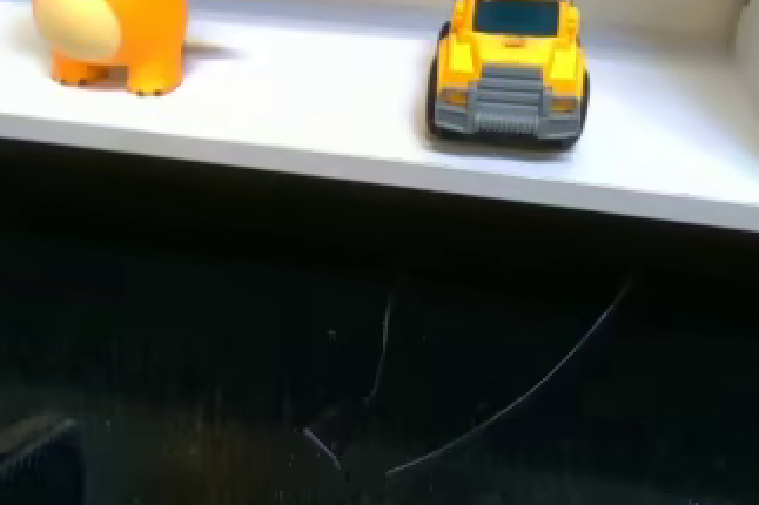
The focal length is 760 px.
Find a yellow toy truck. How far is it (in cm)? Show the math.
Position in the image: (511, 38)
Edge pixels: (442, 30), (580, 44)
Size in the image = sqrt((580 - 442)^2 + (44 - 30)^2) = 139 px
Physical size ≈ 5.3 cm
Distance from the camera = focal length * physical size / size in the image = 760 * 5.3 / 139 = 29.0 cm
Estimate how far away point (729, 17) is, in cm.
43.9
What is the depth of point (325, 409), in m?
0.31
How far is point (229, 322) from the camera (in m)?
0.35
